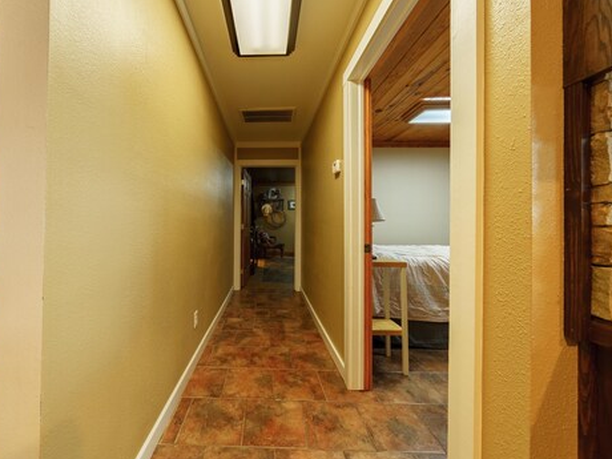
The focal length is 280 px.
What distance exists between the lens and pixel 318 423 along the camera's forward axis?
1.56 meters

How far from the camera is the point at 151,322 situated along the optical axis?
1.18 metres

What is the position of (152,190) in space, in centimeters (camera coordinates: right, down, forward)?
(-74, -18, 118)

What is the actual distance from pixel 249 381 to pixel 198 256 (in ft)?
3.10

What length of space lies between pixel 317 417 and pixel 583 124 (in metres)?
1.65

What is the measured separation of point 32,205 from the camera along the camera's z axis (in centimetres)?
56

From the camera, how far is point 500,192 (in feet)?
2.41

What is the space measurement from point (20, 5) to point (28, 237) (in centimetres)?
58

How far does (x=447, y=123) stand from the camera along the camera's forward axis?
386 cm

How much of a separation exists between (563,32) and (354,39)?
4.81 ft

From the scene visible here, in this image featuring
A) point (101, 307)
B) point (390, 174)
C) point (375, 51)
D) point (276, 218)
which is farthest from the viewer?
point (276, 218)

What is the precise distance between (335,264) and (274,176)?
610 cm

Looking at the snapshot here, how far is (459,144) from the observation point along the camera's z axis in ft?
2.76

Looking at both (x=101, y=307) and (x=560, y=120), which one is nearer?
(x=560, y=120)

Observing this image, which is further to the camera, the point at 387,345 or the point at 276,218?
the point at 276,218

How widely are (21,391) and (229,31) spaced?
201cm

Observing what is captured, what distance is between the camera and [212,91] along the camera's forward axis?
8.04 feet

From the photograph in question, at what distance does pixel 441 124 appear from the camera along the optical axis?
156 inches

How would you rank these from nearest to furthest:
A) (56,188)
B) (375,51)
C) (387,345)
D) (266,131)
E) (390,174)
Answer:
(56,188), (375,51), (387,345), (266,131), (390,174)

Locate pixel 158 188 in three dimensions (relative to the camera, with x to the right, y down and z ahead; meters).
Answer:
(-0.75, -0.21, 1.25)

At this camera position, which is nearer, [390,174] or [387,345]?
[387,345]

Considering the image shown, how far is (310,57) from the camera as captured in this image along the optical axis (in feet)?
7.12

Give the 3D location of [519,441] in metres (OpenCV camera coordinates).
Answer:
(0.43, 0.45, 0.70)
